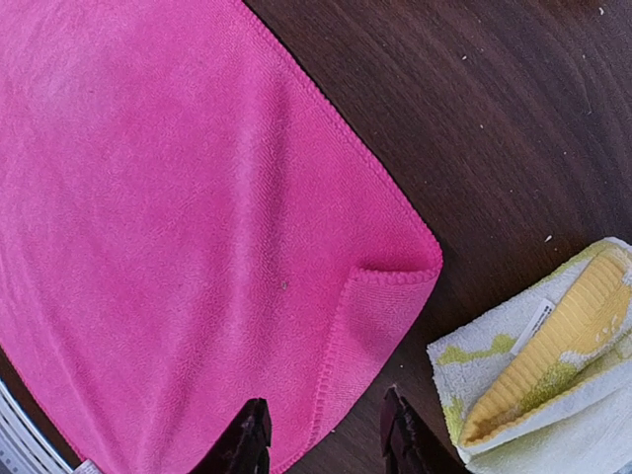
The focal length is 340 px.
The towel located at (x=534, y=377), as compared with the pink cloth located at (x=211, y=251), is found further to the right in the image.
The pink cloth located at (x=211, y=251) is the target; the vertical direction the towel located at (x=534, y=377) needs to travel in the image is up.
